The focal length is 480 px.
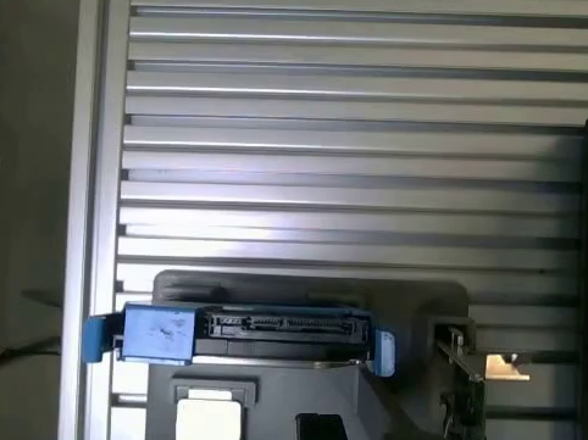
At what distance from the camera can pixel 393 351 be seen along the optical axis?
170 millimetres

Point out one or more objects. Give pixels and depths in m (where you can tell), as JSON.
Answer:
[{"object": "grey plastic holder", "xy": [404, 349]}, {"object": "narrow strip", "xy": [465, 402], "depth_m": 0.271}]

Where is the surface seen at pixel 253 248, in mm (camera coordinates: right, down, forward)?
(-29, 20, 341)

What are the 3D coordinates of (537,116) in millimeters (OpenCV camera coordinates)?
(175, -74, 352)

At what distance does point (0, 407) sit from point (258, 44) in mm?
1205

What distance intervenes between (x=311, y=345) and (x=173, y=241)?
7.44 inches

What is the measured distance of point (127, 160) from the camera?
0.347 m

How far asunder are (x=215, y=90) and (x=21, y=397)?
3.717 ft

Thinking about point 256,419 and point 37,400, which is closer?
point 256,419

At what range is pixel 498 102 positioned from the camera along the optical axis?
0.353 m

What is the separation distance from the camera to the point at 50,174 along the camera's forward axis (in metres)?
1.194

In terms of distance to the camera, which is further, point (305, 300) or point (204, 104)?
point (204, 104)

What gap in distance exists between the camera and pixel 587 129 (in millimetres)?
339

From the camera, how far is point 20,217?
1.181 meters

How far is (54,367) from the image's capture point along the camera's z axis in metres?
1.146

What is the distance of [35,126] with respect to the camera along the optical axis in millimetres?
1209

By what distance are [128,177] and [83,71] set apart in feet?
0.279

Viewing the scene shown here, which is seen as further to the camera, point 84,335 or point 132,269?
point 132,269
